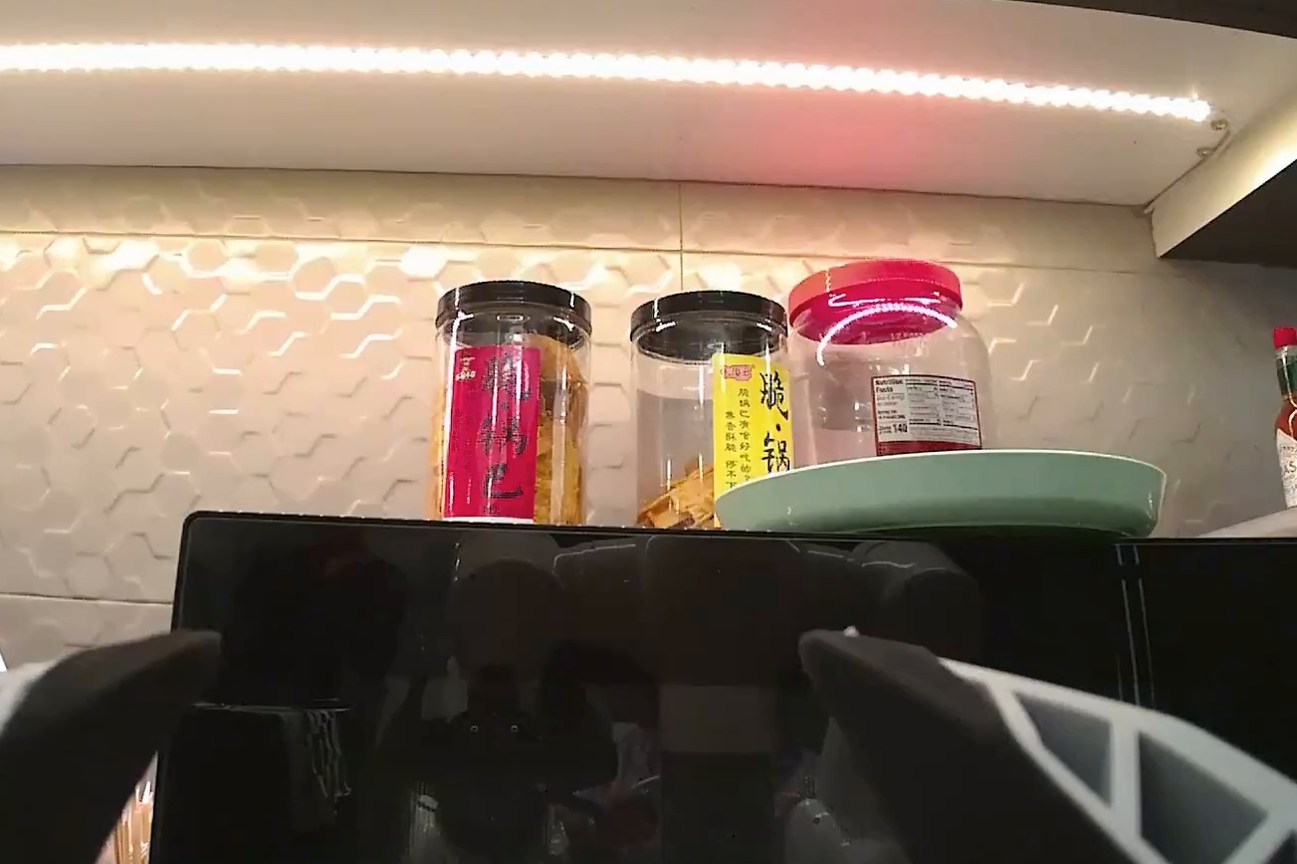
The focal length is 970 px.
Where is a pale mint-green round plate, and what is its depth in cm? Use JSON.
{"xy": [989, 485], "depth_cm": 31.8}
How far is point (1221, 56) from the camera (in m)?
0.581
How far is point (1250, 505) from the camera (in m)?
0.738
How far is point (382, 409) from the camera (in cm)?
75.8
